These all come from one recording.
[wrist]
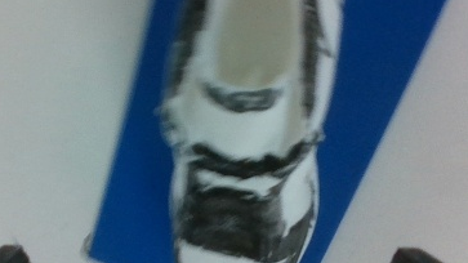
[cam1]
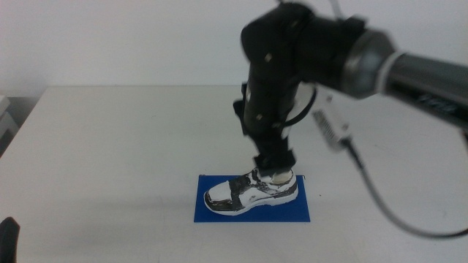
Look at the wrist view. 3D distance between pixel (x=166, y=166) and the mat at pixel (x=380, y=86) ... 94 millimetres
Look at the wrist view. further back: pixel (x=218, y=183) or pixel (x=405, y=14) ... Pixel (x=405, y=14)
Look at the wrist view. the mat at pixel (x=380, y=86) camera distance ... 233 millimetres
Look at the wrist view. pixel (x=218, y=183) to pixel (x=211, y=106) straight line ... 27 millimetres
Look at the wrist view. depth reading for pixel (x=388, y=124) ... 239 millimetres
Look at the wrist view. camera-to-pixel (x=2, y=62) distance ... 256 millimetres
